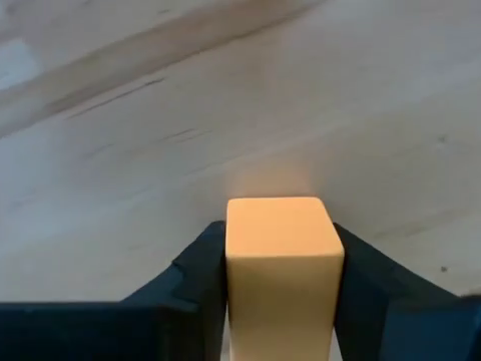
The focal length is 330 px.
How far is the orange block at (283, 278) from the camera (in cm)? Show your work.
Real size ≈ 2.7 cm
Edges: (227, 278), (340, 278)
Size in pixels = 340 − 227 = 113 px
Depth = focal length × real size ÷ size in pixels = 330 × 2.7 ÷ 113 = 7.9 cm
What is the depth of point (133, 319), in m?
0.035
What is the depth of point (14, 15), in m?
0.075
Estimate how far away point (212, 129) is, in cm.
9.1
